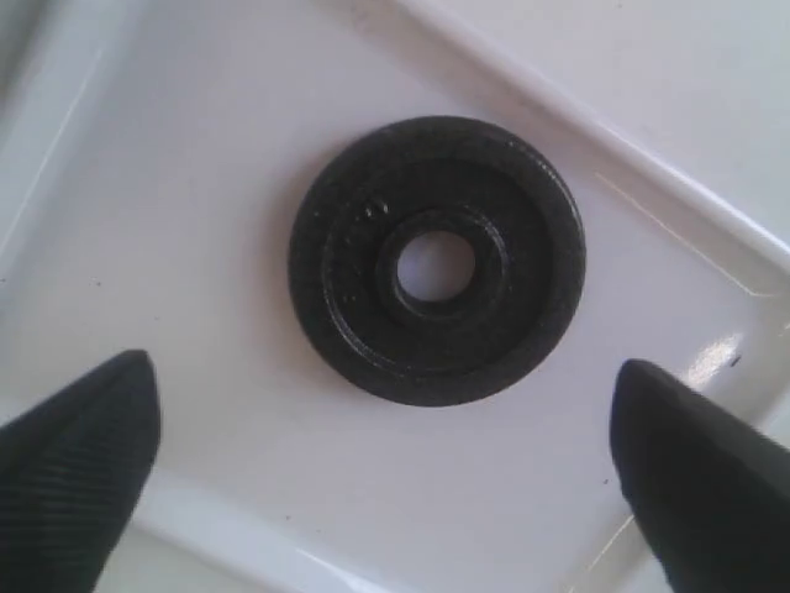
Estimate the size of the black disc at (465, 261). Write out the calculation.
Actual size ≈ 9.5 cm
Edge pixels: (289, 261), (584, 261)
Apparent size = 584 - 289 = 295 px
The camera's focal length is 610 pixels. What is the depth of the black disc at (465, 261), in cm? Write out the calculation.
Depth = focal length * actual size / apparent size = 610 * 9.5 / 295 = 19.6 cm
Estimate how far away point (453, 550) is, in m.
0.223
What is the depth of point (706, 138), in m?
0.199
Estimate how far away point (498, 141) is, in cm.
18.8
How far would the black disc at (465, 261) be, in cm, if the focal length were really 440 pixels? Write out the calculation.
Depth = focal length * actual size / apparent size = 440 * 9.5 / 295 = 14.2 cm
